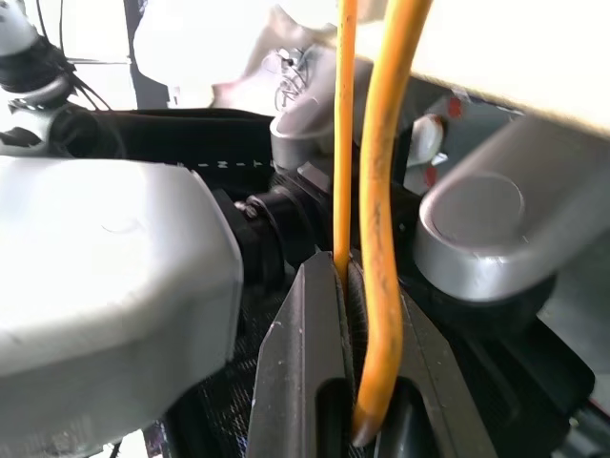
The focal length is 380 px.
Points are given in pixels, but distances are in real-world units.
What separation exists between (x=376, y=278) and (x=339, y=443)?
2.8 centimetres

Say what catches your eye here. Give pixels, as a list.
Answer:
- wire hanger [381,143]

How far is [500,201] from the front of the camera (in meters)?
0.234

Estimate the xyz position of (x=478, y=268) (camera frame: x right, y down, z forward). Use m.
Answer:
(0.109, 0.024, 0.229)

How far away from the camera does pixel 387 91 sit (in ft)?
0.193

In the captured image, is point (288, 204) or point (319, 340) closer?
point (319, 340)

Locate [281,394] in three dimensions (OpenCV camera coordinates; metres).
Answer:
(-0.003, 0.026, 0.058)

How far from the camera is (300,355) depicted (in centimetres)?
6.3

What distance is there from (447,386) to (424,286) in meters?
0.207

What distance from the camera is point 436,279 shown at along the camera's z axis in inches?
9.86

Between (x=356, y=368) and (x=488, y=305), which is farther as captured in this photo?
(x=488, y=305)

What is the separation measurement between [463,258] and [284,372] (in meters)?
0.198

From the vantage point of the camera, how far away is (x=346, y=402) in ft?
0.202

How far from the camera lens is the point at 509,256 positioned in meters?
0.222

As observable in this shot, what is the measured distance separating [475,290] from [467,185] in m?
0.068

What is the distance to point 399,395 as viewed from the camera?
6.2 centimetres

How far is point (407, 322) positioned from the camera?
7.1 cm

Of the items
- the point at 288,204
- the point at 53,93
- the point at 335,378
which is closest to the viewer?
the point at 335,378
